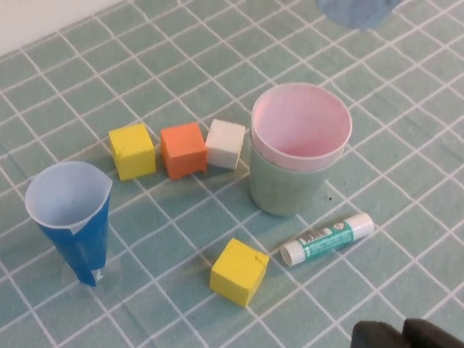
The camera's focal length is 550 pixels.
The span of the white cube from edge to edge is 3.4 centimeters.
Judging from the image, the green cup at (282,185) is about 10.4 centimeters long.
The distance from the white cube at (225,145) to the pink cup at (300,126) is 7.3 centimeters.
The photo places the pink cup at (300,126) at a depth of 46.8 centimeters.
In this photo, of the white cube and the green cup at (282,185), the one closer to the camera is the green cup.
